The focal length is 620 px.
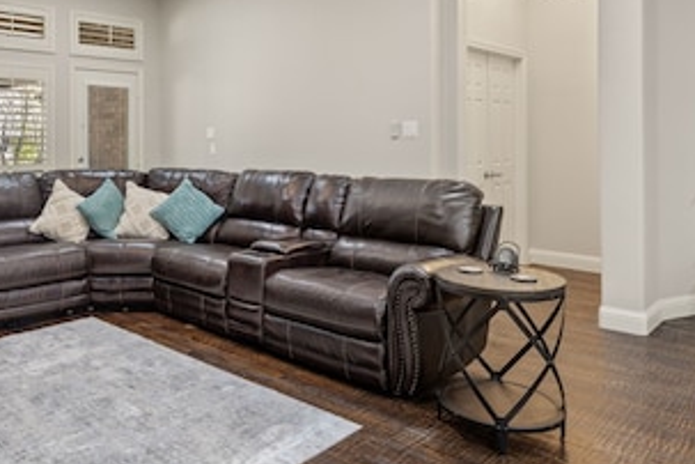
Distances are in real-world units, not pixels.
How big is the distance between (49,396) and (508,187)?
15.4 ft

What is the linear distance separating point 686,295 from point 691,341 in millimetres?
643

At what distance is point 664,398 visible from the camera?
3.46 m

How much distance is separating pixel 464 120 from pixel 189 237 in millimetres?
2360

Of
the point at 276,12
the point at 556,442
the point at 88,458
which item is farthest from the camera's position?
the point at 276,12

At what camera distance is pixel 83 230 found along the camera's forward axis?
15.8ft

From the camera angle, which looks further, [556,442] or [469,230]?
[469,230]

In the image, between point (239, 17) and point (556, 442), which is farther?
point (239, 17)

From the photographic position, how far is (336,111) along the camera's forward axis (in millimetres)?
5345

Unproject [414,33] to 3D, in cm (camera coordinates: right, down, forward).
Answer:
(49, -156, 480)

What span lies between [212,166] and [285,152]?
1032 millimetres

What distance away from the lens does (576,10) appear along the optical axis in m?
6.14

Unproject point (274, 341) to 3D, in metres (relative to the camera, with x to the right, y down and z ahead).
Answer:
(-0.46, 0.62, 3.74)

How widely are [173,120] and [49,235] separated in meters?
2.42

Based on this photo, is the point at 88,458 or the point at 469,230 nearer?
the point at 88,458

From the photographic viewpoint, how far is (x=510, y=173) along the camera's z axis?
6.39 m

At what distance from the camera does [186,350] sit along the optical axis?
3766mm

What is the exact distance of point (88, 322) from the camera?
4.19 m

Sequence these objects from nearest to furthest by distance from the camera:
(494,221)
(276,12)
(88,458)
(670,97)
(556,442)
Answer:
(88,458) → (556,442) → (494,221) → (670,97) → (276,12)

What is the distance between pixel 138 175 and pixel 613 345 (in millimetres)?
3941

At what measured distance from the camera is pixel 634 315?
4.46m

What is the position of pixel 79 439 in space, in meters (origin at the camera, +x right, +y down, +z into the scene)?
(-1.15, 0.87, 2.61)

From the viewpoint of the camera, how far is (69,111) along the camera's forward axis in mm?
5831
